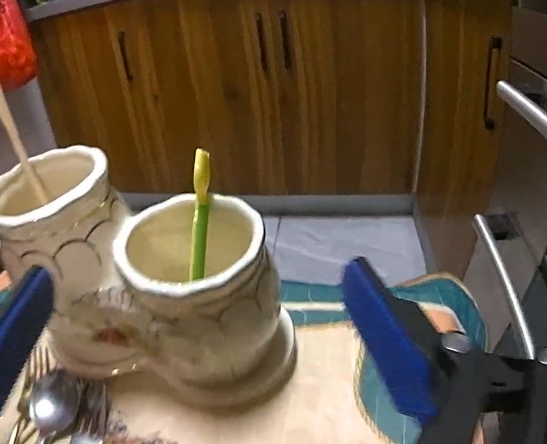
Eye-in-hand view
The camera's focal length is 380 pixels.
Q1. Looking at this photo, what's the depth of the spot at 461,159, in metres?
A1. 0.71

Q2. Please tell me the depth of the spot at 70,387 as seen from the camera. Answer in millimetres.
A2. 220

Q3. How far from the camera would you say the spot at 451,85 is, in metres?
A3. 0.72

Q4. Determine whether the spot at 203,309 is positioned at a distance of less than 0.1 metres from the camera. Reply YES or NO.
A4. NO.

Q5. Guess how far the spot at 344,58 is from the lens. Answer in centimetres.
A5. 92

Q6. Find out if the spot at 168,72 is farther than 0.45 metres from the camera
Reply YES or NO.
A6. YES.

